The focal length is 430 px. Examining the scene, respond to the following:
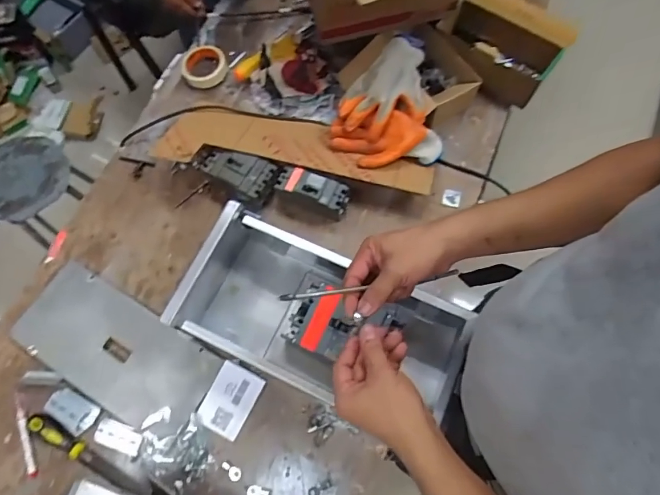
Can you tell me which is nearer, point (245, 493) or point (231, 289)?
point (245, 493)

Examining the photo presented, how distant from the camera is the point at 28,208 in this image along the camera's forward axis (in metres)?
0.953

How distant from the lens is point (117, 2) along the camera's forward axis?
1.290 metres

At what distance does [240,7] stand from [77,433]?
91.5 cm

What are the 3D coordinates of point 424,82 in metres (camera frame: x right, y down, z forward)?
(0.188, -0.330, 0.875)

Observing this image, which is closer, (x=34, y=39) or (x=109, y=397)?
(x=109, y=397)

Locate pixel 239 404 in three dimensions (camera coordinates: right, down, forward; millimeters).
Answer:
(-147, 256, 697)

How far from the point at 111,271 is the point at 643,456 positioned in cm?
80.1

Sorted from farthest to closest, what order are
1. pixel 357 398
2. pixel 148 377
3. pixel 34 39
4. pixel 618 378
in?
pixel 34 39, pixel 148 377, pixel 357 398, pixel 618 378

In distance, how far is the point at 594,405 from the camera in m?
0.253

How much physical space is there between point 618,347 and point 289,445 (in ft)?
1.797

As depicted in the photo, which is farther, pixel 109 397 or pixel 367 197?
pixel 367 197

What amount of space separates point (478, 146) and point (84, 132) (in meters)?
1.528

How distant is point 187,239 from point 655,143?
71.1 centimetres

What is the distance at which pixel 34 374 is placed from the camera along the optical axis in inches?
28.37

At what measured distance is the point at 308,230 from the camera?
812mm

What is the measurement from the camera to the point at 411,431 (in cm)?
39.2

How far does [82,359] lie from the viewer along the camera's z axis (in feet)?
2.359

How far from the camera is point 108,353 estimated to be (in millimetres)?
722

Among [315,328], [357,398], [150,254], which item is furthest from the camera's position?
[150,254]

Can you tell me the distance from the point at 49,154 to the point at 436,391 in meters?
1.006

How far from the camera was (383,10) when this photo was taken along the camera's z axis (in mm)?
802

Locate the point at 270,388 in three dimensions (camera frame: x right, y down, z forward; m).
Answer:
(-0.098, 0.230, 0.704)
